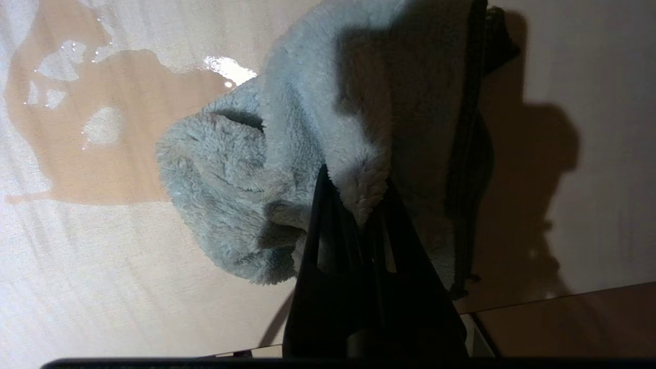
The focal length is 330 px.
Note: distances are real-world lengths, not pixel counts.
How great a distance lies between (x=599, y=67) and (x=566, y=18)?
29 millimetres

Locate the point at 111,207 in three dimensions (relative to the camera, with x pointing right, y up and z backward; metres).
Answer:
(-0.116, -0.012, -0.176)

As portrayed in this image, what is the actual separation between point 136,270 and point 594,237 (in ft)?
0.845

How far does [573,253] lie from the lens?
0.185m

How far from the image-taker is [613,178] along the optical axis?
17.1 centimetres

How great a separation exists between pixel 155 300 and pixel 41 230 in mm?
71

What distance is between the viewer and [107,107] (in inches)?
6.29

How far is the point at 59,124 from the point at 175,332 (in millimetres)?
131

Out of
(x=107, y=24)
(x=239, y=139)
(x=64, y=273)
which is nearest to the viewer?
(x=239, y=139)

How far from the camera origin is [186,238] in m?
0.181

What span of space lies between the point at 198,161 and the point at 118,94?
0.063 m

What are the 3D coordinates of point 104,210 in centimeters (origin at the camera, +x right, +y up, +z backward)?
(-12.0, -1.4, -17.7)

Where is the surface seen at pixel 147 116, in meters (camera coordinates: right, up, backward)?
(-0.088, 0.033, -0.161)

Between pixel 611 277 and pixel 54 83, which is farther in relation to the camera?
pixel 611 277

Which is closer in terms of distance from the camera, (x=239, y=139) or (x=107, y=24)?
(x=239, y=139)

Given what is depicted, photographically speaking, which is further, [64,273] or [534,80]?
[64,273]

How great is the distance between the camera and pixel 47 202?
17.5cm

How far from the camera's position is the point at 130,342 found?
0.203 meters

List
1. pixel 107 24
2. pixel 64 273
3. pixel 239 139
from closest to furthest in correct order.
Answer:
1. pixel 239 139
2. pixel 107 24
3. pixel 64 273

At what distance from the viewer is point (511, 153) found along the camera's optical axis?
6.52 inches

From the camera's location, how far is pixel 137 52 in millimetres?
152

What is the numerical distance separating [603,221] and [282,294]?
0.600ft

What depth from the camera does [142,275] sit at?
7.43 inches
